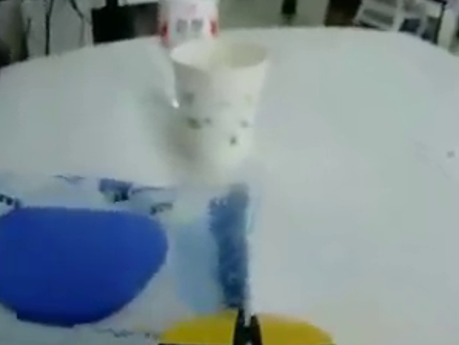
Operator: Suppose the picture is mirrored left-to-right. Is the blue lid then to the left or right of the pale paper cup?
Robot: Right.
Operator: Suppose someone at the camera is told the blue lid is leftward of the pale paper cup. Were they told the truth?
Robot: Yes.
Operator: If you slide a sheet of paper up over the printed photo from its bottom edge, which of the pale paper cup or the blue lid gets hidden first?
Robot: The blue lid.
